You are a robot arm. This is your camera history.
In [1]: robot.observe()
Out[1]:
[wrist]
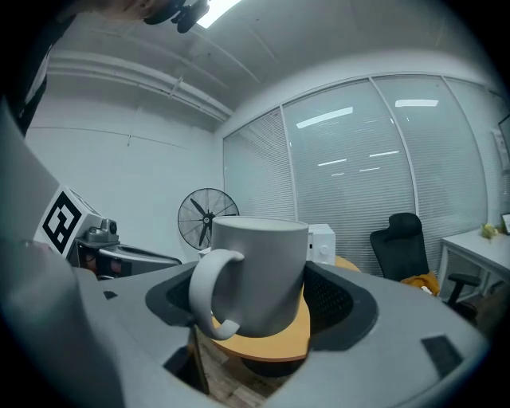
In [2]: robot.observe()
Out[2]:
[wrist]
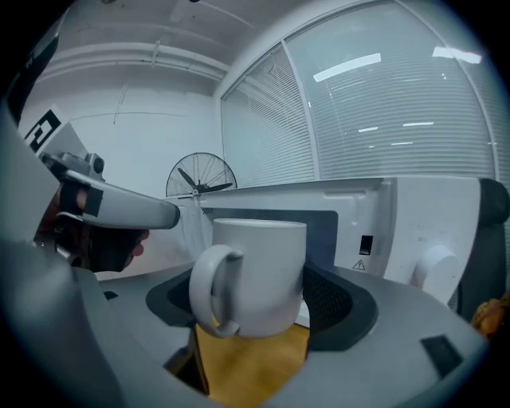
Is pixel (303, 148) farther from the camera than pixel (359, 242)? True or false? True.
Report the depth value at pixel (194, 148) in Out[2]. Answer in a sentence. The camera is 53.7 inches from pixel (194, 148) in Out[2].
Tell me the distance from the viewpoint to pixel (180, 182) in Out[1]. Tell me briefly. 59.3 inches or so.
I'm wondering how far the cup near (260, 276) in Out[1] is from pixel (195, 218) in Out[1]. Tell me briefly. Approximately 59.0 inches.
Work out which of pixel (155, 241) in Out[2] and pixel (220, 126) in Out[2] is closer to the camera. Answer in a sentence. Pixel (155, 241) in Out[2] is nearer the lens.
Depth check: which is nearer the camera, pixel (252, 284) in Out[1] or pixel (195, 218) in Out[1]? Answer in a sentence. Pixel (252, 284) in Out[1] is closest.
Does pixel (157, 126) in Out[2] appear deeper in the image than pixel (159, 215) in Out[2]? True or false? True.
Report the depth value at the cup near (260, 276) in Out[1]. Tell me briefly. Close to 3.2 inches.
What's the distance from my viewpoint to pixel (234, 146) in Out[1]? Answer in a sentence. The depth is 66.9 inches.
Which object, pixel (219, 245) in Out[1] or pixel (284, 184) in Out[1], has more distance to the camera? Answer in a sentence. It's pixel (284, 184) in Out[1].
